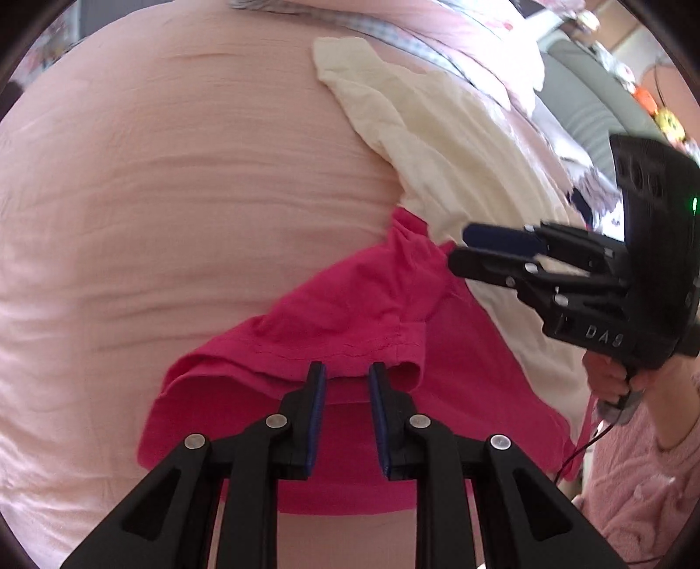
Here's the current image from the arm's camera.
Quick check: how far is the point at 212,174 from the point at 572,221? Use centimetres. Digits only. 57.2
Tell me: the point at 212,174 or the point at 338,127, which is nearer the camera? point at 212,174
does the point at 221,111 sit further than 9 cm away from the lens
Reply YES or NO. YES
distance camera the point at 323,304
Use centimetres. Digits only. 12.4
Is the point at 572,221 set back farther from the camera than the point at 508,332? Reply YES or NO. YES
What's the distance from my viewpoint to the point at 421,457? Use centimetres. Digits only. 6.1
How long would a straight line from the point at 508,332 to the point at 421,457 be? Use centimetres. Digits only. 15.4
